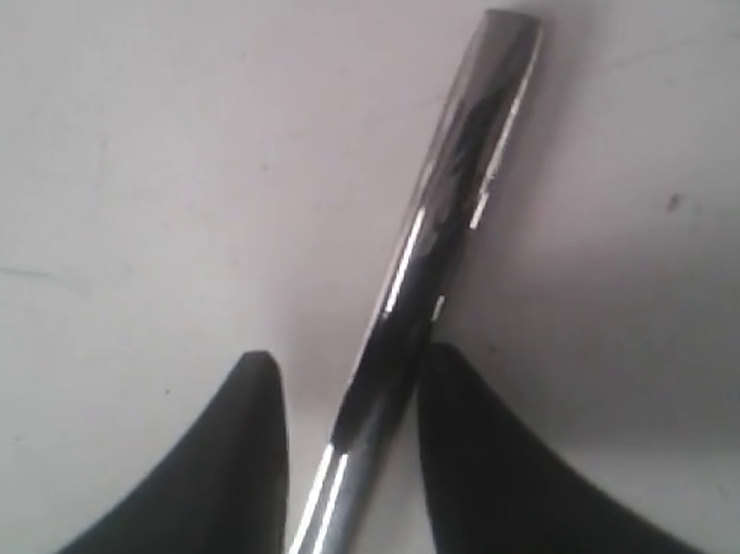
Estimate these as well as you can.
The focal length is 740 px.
Prompt: Please tell me the depth of point (x=272, y=252) as seen from the camera. Reply in plain English.
Response: It's 5.1 inches away.

Prompt: How far from the camera would you say point (x=632, y=185) is? Reply in plain English.
Response: 4.5 inches.

Prompt: So which is further, point (x=614, y=86) or point (x=107, y=191)? Reply in plain English.
Response: Probably point (x=107, y=191).

